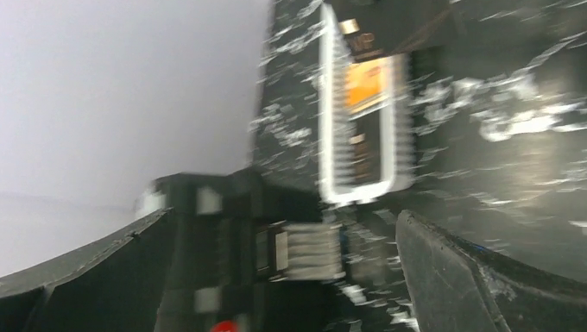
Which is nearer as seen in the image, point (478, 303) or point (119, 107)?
point (478, 303)

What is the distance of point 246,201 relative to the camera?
1.384 feet

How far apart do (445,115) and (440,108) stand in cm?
1.0

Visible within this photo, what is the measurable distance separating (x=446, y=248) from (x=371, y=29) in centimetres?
17.6

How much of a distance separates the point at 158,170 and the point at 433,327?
23.91 inches

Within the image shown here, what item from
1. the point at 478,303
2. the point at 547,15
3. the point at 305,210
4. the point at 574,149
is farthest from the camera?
the point at 305,210

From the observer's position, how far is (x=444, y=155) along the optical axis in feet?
1.122

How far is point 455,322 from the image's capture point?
96 mm

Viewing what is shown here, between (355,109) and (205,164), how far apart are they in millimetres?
353

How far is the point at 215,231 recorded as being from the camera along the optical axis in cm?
40.4

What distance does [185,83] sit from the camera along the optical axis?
2.184 ft

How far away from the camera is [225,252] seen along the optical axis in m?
0.402

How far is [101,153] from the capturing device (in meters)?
0.598

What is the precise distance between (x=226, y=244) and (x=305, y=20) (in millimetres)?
377

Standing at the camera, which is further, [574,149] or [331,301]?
[331,301]

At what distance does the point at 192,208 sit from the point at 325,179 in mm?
154

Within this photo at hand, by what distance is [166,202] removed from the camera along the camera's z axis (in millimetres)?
406

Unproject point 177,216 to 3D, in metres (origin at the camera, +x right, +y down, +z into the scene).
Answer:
(-0.124, 0.055, 0.397)

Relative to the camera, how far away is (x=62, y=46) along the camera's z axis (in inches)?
22.03

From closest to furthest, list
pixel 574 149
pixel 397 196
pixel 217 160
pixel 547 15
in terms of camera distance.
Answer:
1. pixel 574 149
2. pixel 547 15
3. pixel 397 196
4. pixel 217 160

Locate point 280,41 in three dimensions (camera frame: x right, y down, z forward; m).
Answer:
(-0.022, -0.216, 0.652)

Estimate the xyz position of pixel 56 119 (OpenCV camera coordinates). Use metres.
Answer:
(-0.360, -0.071, 0.560)

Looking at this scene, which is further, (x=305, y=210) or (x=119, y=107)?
(x=119, y=107)
